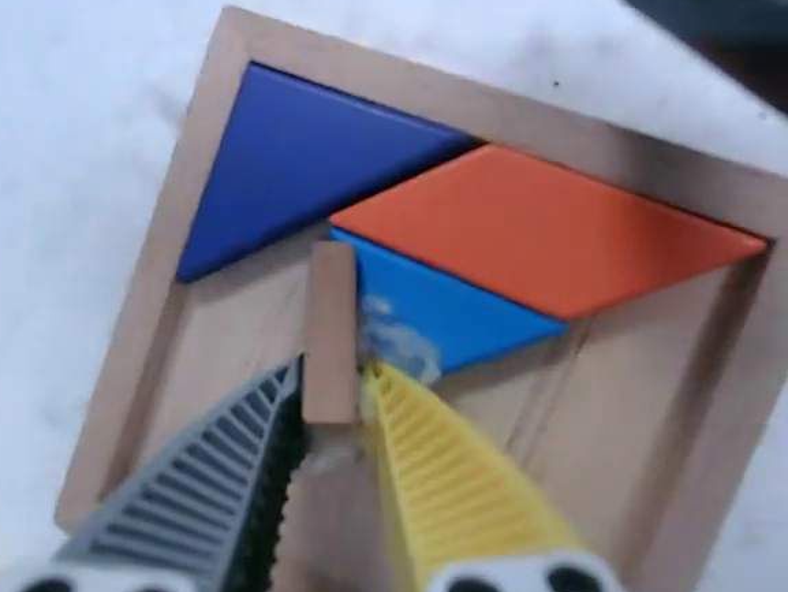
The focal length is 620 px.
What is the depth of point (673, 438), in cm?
11.1
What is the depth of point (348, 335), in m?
0.109
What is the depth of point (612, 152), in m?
0.108
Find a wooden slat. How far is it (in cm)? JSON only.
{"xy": [331, 305], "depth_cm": 11.1}
